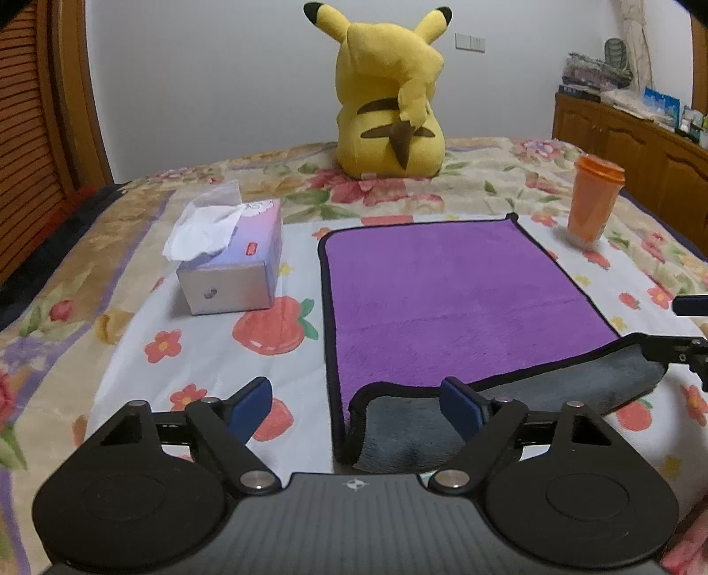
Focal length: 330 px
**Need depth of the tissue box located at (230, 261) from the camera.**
around 279 millimetres

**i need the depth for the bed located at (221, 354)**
around 267 millimetres

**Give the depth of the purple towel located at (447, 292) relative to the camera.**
around 321 millimetres

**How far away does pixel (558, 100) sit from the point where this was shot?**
around 1365 millimetres

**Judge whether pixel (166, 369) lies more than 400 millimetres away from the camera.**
no

